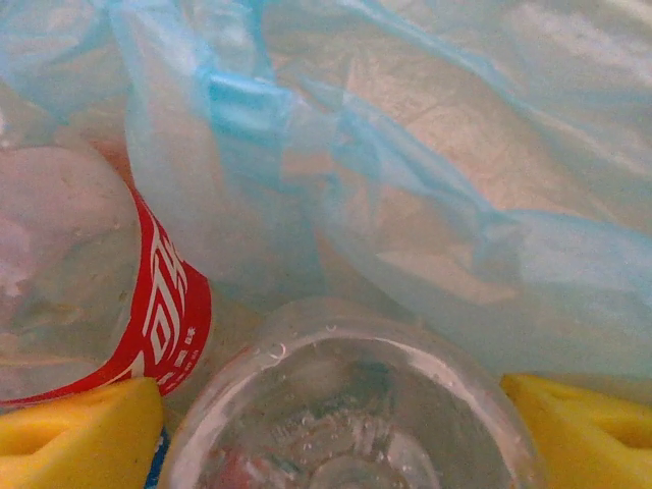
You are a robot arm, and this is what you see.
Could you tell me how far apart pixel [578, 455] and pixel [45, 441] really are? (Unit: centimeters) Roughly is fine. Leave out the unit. 9
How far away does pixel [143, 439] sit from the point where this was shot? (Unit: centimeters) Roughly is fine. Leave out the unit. 9
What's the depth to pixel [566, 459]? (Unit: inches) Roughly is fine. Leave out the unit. 3
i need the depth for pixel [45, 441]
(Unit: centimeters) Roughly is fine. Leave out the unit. 7
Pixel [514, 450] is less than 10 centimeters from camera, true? yes
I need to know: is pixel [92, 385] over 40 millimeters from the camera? yes
